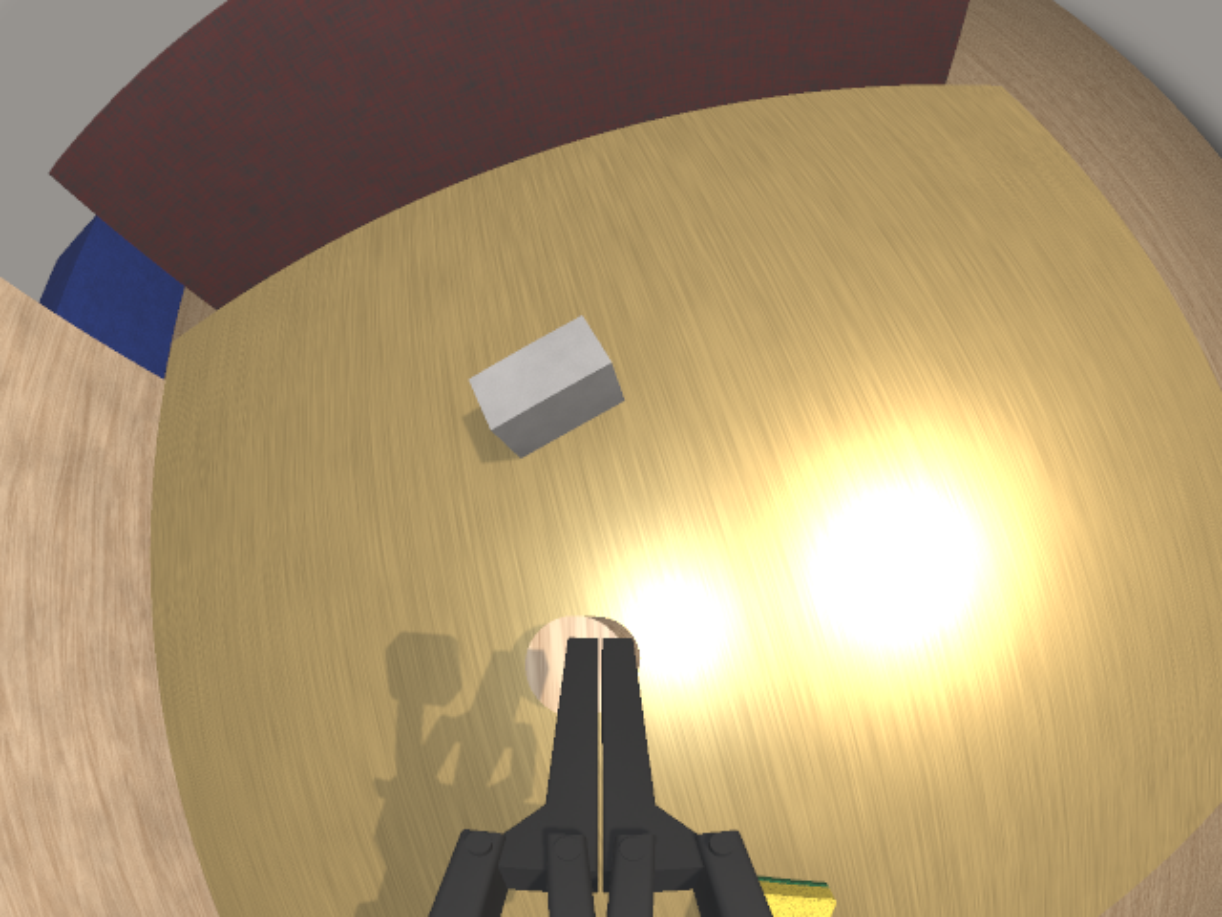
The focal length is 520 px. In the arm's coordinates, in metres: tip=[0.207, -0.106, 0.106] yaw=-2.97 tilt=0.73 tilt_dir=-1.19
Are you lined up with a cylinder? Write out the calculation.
Cylinder: at (552, 652)
Where the gripper would land if lowered vertically: (652, 636)
Error right in the image ~ -0.042 m
Error up in the image ~ -0.006 m
Image right, in the arm's axes = (cos(yaw), sin(yaw)) = (cos(-2.97), sin(-2.97)) = (-0.985, -0.171)
Image up, in the arm's axes = (-sin(yaw), cos(yaw)) = (0.171, -0.985)
Move = error right * image right + error up * image up = -0.042 * (-0.985, -0.171) + (-0.006) * (0.171, -0.985) = (0.040, 0.013) m
Target = tip + move = (0.207, -0.106) + (0.040, 0.013) = (0.247, -0.093) m
Distance to move = sqrt(0.040**2 + 0.013**2) = 0.042 m
Lined up (within 0.02 m)? 0.042 >= 0.02, so no
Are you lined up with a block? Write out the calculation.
Block: at (547, 388)
Where the gripper would land if lowered vertically: (652, 636)
Error right in the image ~ -0.049 m
Error up in the image ~ 0.127 m
Image right, in the arm's axes = (cos(yaw), sin(yaw)) = (cos(-2.97), sin(-2.97)) = (-0.985, -0.171)
Image up, in the arm's axes = (-sin(yaw), cos(yaw)) = (0.171, -0.985)
Move = error right * image right + error up * image up = -0.049 * (-0.985, -0.171) + 0.127 * (0.171, -0.985) = (0.070, -0.117) m
Target = tip + move = (0.207, -0.106) + (0.070, -0.117) = (0.277, -0.223) m
Distance to move = sqrt(0.070**2 + (-0.117)**2) = 0.136 m
Lined up (within 0.02 m)? 0.136 >= 0.02, so no
